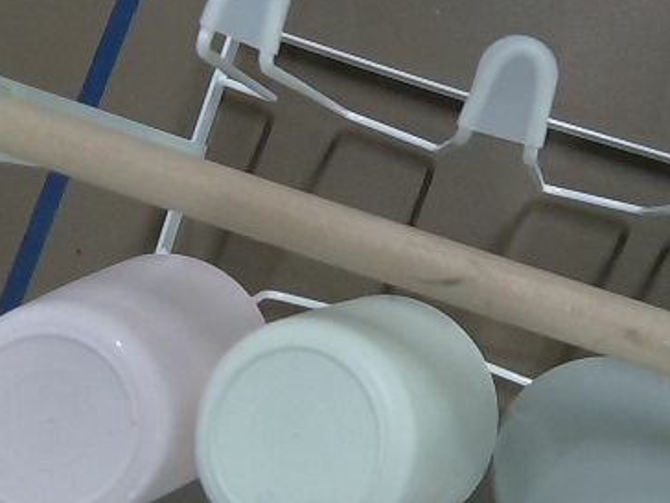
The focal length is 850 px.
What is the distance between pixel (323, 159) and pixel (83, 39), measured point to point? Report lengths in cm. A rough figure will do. Approximately 12 centimeters.
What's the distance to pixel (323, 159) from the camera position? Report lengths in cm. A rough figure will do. Close to 36 centimeters.
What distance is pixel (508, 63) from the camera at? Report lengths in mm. Its depth is about 199 millimeters.
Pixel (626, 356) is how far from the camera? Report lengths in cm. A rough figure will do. About 18 centimeters.
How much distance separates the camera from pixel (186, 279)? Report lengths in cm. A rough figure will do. Close to 27 centimeters.
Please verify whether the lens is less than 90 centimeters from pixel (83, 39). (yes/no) Yes.
